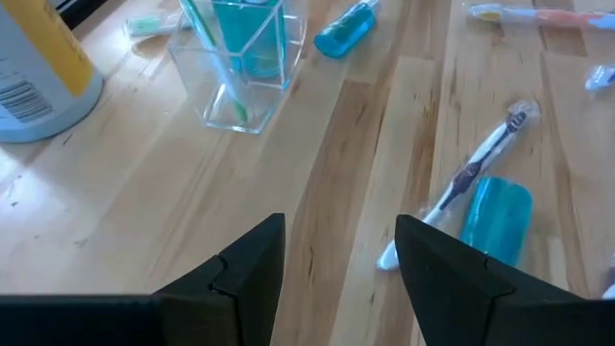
### Pixel <400, 85> nearer to the lens than pixel <92, 276>? True or false?
false

### What's the camera's distance to pixel <464, 152>? A rough figure will do. Write numbers in words.
two hundred sixty-two millimetres

### Which one is deeper in the image, pixel <174, 305> or pixel <151, 254>?
pixel <151, 254>

### From the camera, how far is pixel <180, 186>? A rough figure will do. Write numbers in words.
two hundred fifty-three millimetres

### depth from camera for pixel <157, 207>
A rough figure will do. Write numbers in words.
two hundred forty-four millimetres

